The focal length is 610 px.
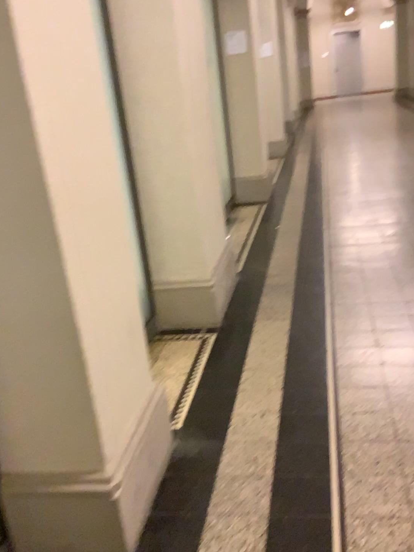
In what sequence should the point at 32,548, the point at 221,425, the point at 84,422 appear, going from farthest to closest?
the point at 221,425 > the point at 32,548 > the point at 84,422

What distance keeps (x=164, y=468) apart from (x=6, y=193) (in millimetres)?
1226

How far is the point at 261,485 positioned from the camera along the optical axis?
2.12 metres

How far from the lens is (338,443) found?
7.55ft

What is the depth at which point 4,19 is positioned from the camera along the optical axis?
1.42 meters

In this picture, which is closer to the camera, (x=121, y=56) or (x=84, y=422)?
(x=84, y=422)

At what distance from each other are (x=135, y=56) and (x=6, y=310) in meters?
1.89

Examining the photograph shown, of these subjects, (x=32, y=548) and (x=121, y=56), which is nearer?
(x=32, y=548)

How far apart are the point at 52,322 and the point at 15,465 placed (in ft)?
1.59

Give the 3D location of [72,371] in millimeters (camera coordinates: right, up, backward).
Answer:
(-371, -263, -1689)

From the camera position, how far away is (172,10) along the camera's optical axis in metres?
3.17

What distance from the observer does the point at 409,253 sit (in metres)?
4.41

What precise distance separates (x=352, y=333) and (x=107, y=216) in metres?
1.73

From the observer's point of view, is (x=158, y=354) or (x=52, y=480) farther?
(x=158, y=354)

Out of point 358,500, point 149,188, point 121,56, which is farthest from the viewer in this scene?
point 149,188

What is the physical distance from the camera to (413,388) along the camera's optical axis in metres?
2.62

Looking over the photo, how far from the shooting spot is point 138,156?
324 centimetres

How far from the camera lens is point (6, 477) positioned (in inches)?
71.0

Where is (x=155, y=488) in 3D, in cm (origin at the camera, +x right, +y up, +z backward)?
(-18, -76, -217)

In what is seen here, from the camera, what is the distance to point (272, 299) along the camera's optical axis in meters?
3.86

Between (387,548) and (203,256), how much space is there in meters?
2.16

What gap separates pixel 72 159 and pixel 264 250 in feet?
10.5

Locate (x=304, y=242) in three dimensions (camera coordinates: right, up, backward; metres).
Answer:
(0.79, 0.27, -4.96)
